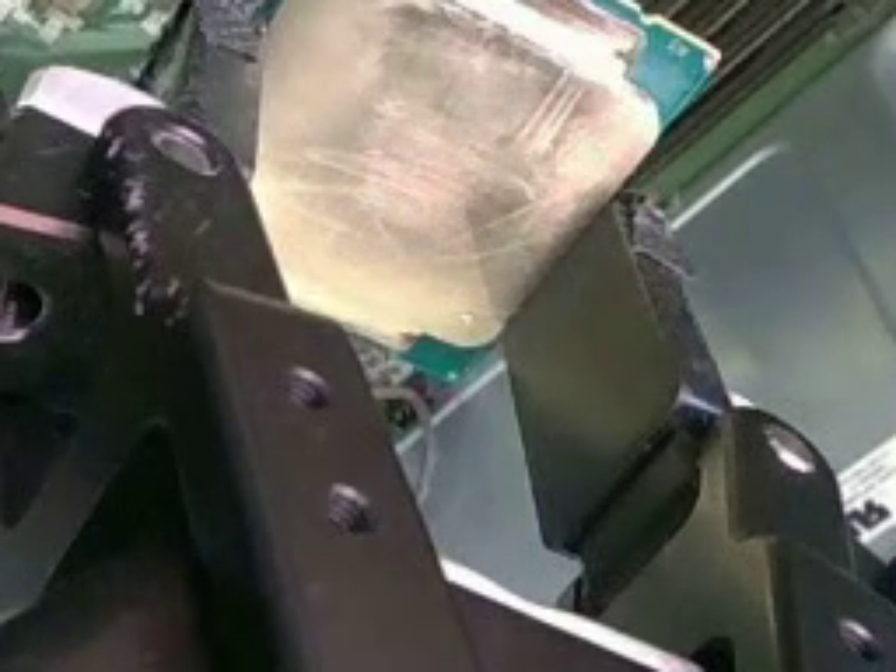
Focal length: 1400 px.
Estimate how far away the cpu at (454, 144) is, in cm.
15.3
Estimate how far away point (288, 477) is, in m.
0.078
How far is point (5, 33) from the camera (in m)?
0.312
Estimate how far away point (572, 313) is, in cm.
14.9
